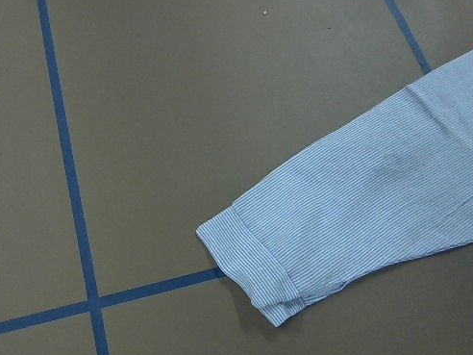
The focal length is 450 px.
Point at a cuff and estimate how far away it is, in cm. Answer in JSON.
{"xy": [240, 256], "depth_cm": 41.0}
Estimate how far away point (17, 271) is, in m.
0.41
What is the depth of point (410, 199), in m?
0.44
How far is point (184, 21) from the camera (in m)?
0.51
